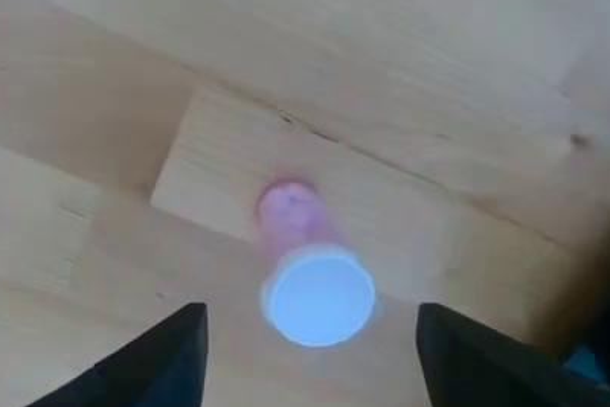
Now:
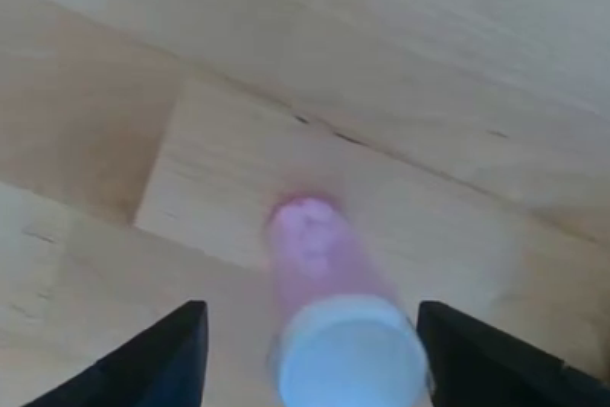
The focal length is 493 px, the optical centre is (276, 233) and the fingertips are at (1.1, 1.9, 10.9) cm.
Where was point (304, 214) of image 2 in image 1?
[288, 195]
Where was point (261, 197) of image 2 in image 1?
[253, 181]
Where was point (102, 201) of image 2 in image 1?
[124, 182]
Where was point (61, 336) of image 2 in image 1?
[84, 296]
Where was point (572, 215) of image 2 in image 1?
[500, 203]
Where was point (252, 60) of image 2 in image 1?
[247, 71]
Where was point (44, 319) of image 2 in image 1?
[71, 280]
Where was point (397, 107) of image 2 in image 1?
[361, 112]
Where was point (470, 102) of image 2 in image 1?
[418, 110]
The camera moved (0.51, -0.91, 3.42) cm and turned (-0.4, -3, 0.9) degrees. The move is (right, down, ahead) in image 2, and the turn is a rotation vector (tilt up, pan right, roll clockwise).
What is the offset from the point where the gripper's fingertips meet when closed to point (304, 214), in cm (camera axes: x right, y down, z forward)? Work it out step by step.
Match in image 1: (288, 195)
Lens distortion: small
Without the rotation = (288, 195) rotated by (0.4, 3, -0.9) degrees = (313, 191)
Parallax in y = 191 - 214 = -23 px
Pixels from centre = 191 - 233 = -42 px
Depth = (focal length · move down - pixels from centre · move ahead) / parallax = (493 · (-0.91) - (-42) · 3.42) / (-23) = (-448.63 - (-143.64)) / (-23) = -304.99 / (-23) = 13.3 cm
Right of the camera = (x - centre x) · depth / focal length = (304 - 276) · 13.3 / 493 = 0.8 cm
Down from the camera = (y - centre y) · depth / focal length = (214 - 233) · 13.3 / 493 = -0.5 cm
Offset = (right, down, depth) - fingertips = (0.8, -0.5, 13.3) - (1.1, 1.9, 10.9) = (-0.3, -2.4, 2.4) cm
Is that point where the fingertips would close? no
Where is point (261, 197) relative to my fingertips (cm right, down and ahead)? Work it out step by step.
Match in image 1: (253, 181)
Lens distortion: small
Without the rotation = (253, 181) rotated by (0.4, 3, -0.9) degrees = (278, 178)
Parallax in y = 178 - 197 = -19 px
Pixels from centre = 178 - 233 = -55 px
Depth = (focal length · move down - pixels from centre · move ahead) / parallax = (493 · (-0.91) - (-55) · 3.42) / (-19) = (-448.63 - (-188.1)) / (-19) = -260.53 / (-19) = 13.7 cm
Right of the camera = (x - centre x) · depth / focal length = (261 - 276) · 13.7 / 493 = -0.4 cm
Down from the camera = (y - centre y) · depth / focal length = (197 - 233) · 13.7 / 493 = -1.0 cm
Offset = (right, down, depth) - fingertips = (-0.4, -1.0, 13.7) - (1.1, 1.9, 10.9) = (-1.5, -2.9, 2.8) cm
Is that point where the fingertips would close? no
